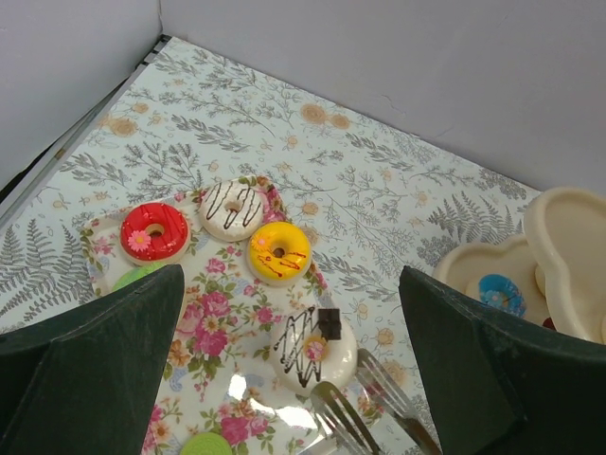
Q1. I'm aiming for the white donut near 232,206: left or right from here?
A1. Should be left.

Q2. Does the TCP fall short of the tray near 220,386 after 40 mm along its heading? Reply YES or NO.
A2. NO

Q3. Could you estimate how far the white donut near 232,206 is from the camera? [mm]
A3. It's roughly 406 mm from the lens.

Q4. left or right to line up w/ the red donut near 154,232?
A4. left

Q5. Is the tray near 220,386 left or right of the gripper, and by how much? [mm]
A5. Approximately 68 mm to the left.

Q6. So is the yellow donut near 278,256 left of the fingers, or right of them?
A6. Should be left.

